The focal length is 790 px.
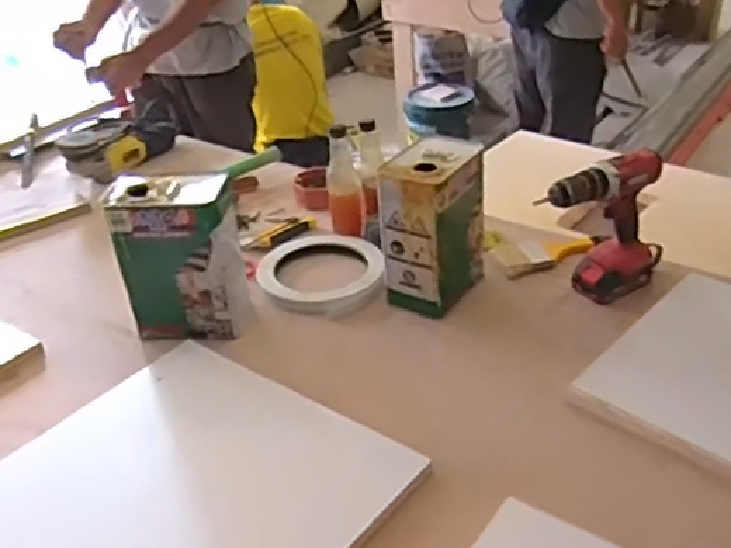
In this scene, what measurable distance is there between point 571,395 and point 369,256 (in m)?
0.45

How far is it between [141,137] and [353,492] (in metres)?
1.16

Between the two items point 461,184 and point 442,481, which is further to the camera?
point 461,184

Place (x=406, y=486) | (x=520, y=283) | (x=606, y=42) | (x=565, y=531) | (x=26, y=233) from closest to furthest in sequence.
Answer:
1. (x=565, y=531)
2. (x=406, y=486)
3. (x=520, y=283)
4. (x=26, y=233)
5. (x=606, y=42)

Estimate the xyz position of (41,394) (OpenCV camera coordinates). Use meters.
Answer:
(-0.444, 0.166, 1.119)

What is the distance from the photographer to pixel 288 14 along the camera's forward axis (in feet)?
9.24

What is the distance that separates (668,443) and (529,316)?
0.33m

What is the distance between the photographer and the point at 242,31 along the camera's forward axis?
7.136 ft

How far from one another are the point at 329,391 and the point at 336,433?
0.21 m

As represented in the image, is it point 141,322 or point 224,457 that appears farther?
point 141,322

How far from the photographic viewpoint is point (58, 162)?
175.2 cm

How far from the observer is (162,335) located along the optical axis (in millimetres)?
1181

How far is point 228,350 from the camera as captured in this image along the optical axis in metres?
1.19

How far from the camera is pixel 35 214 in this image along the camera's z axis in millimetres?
1558

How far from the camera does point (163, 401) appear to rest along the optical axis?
3.383ft

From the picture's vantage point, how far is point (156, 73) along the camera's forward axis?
2157 mm

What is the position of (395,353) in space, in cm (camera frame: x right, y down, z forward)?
(4.5, 11.7, 115.9)

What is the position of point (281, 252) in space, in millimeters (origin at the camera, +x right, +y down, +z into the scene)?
(-138, -36, 1333)

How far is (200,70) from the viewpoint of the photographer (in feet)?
6.95

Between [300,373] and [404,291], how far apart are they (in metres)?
0.20

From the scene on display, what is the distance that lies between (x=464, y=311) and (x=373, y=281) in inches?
6.04

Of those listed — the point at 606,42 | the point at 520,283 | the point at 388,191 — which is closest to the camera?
the point at 388,191

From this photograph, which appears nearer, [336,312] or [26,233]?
[336,312]
